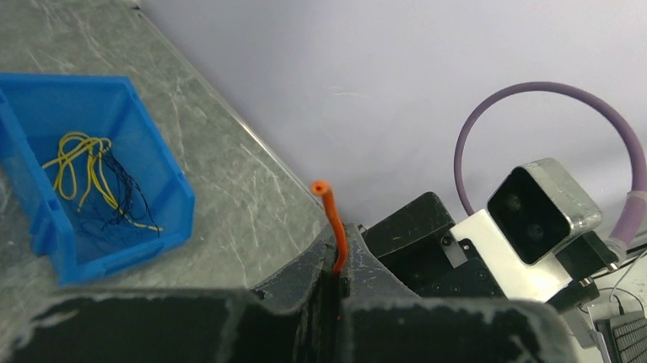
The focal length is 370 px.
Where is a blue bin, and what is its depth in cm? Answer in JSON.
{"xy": [53, 105], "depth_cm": 46.3}
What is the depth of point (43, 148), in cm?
48.6
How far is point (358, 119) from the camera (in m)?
0.74
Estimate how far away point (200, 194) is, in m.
0.62
